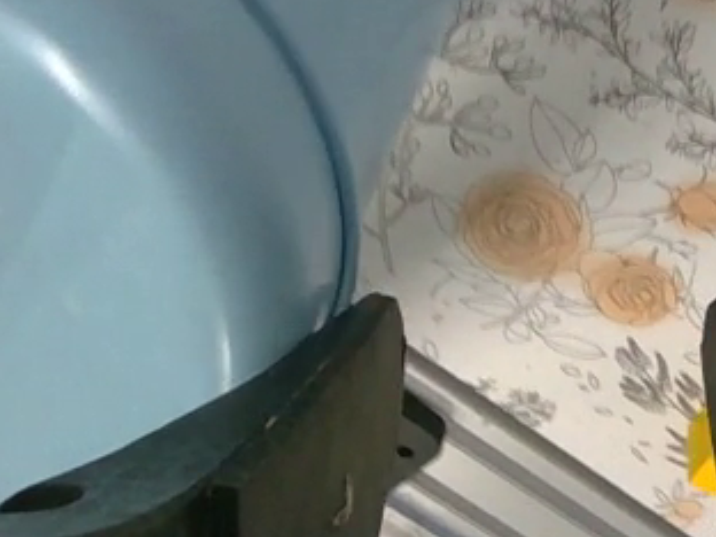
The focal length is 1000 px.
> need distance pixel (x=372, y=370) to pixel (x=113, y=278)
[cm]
Estimated: 3.4 cm.
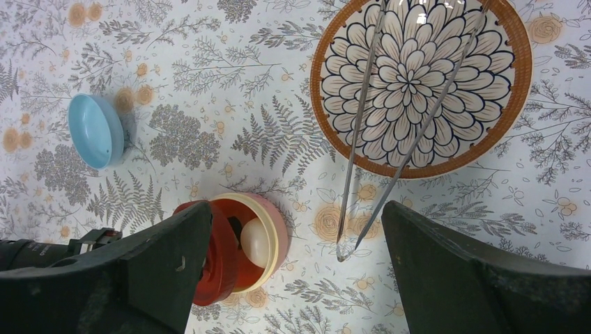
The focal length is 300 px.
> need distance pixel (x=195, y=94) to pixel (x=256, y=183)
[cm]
Estimated: 15.4 cm.
